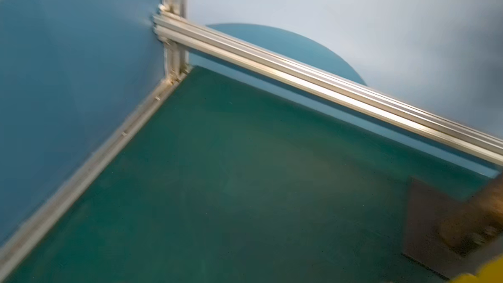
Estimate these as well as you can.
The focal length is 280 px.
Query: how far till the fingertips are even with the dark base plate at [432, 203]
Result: 253 mm
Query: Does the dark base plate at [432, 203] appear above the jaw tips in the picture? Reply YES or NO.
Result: YES
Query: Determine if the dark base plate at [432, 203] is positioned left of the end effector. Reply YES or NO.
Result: NO
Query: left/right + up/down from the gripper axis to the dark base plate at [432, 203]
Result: 261 mm to the right, 212 mm down
